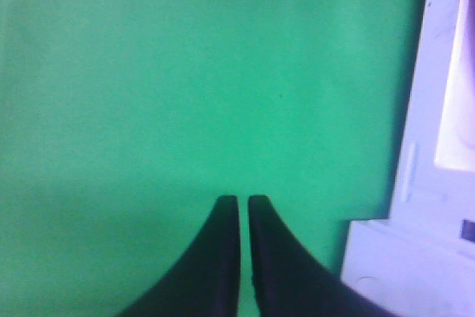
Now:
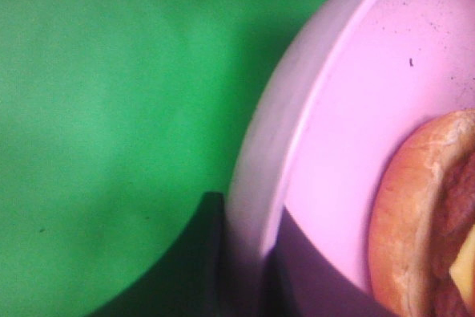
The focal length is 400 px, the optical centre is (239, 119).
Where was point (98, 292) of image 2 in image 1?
[316, 124]
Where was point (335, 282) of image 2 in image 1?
on the gripper
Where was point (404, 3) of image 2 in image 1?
out of view
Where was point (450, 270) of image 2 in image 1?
out of view
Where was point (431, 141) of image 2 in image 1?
out of view
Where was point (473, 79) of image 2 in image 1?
out of view
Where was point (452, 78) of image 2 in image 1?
out of view
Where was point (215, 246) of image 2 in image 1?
on the gripper
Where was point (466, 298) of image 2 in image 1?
out of view
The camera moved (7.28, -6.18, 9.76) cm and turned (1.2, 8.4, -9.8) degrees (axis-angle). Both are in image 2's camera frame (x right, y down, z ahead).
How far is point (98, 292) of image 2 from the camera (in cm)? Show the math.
In image 1: (316, 124)
Lens distortion: small
Corrected for the turn = (316, 124) rotated by (-1.2, -8.4, 9.8) degrees = (254, 140)
Disparity in x = 254 - 98 = 156 px
Pixels from centre = 254 - 239 = 15 px
Depth = (focal length · move right - pixels from centre · move ahead) / disparity = (400 · 7.28 - 15 · 9.76) / 156 = (2912 - 146.4) / 156 = 2765.6 / 156 = 17.7 cm
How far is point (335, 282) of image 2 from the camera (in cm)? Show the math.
In image 1: it moves with the camera, so can't triangulate
Depth ≈ 7.5 cm
